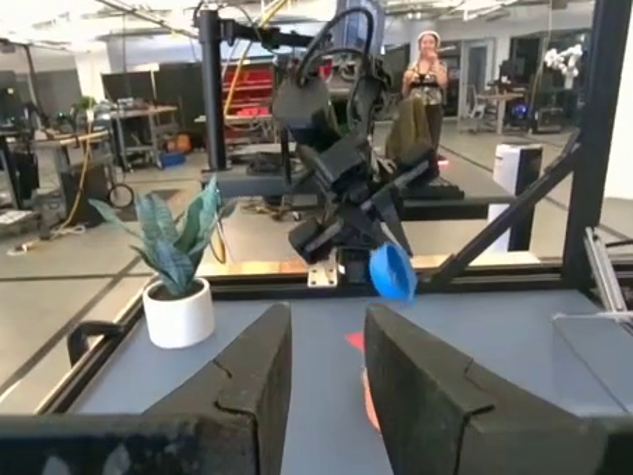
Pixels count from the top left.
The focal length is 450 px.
<question>Depth to the green plant located at column 176, row 289, please. Give it in millimeters.</question>
<answer>The range from the camera to the green plant located at column 176, row 289 is 651 millimeters.</answer>
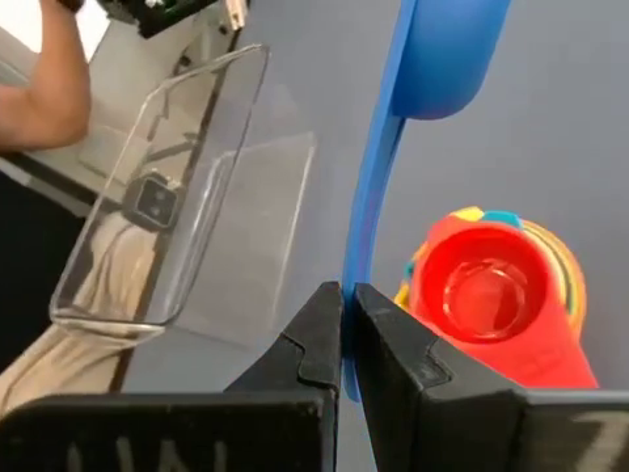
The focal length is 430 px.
<question>Depth to the bowl located at column 448, row 59, please. Give it in millimeters.</question>
<answer>The range from the camera to the bowl located at column 448, row 59 is 97 millimeters.</answer>
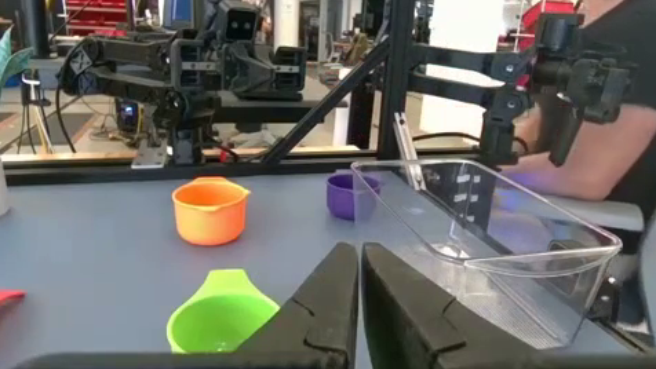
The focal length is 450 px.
<question>Depth to the green cup located at column 218, row 320, please. Give it in millimeters.</question>
<answer>The range from the camera to the green cup located at column 218, row 320 is 335 millimeters.</answer>
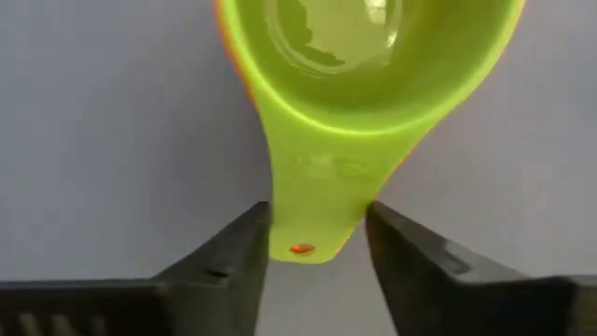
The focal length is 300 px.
<question>Depth to the green cup located at column 359, row 56, please. Give it in millimeters.</question>
<answer>The range from the camera to the green cup located at column 359, row 56 is 101 millimeters.</answer>
